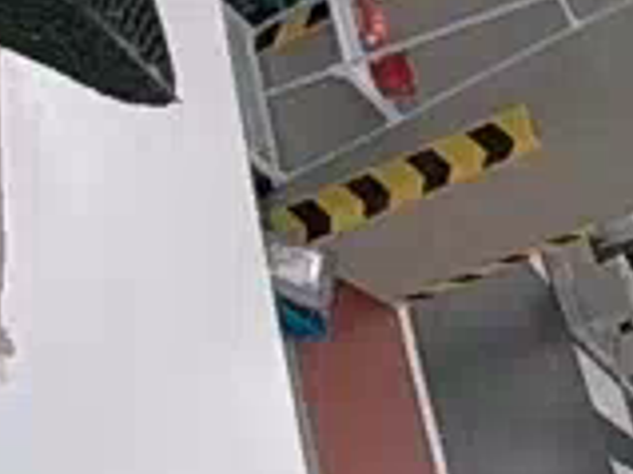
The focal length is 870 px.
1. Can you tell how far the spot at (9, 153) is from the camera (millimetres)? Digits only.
444
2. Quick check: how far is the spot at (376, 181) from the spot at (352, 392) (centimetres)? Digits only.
70.9
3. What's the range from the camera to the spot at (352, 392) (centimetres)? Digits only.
276.9
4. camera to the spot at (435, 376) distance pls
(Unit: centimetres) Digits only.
356.4
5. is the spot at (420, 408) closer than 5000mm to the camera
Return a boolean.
true
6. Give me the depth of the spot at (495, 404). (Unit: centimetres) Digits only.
414.3
